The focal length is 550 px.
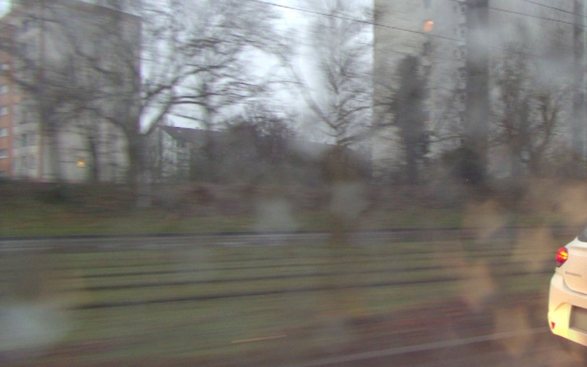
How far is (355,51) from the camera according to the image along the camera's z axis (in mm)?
5699

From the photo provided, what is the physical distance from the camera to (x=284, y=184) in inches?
1124

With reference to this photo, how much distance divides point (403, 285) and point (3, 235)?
1618cm

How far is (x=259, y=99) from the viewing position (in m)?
33.4

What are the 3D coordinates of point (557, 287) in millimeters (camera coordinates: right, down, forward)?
(1822, 690, 3584)

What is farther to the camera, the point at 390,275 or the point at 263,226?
the point at 263,226

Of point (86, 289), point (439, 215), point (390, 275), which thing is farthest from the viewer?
point (439, 215)

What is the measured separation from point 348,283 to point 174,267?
573 centimetres

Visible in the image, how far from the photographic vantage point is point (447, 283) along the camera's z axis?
8352 mm

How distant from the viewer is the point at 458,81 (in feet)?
112

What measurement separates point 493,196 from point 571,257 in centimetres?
3088

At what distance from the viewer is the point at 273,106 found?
102ft

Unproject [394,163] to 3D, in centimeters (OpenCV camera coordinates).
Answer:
(647, -129, 3492)

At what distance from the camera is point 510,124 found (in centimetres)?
3300

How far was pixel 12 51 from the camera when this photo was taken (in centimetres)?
2486

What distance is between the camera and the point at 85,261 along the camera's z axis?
38.4ft

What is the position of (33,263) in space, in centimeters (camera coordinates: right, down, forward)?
(-487, 147, 1147)

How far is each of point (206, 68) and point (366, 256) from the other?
19.5 m

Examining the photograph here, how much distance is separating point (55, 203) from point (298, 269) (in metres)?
17.1

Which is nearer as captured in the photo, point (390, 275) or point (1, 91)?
point (390, 275)

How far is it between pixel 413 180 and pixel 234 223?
1331cm

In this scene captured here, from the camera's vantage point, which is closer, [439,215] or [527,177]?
[439,215]

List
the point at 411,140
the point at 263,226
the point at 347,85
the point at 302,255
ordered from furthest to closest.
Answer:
the point at 411,140 → the point at 263,226 → the point at 302,255 → the point at 347,85
